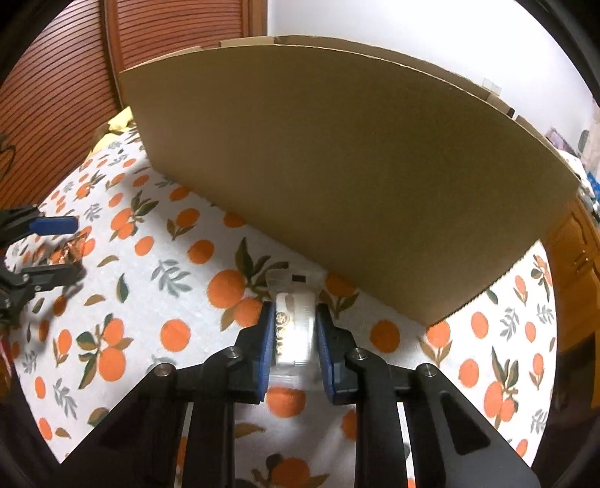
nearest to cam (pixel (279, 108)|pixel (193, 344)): pixel (279, 108)
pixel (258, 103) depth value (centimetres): 7.9
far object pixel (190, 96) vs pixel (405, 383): pixel (190, 96)
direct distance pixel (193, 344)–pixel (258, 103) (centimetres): 12.5
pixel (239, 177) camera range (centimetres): 12.7
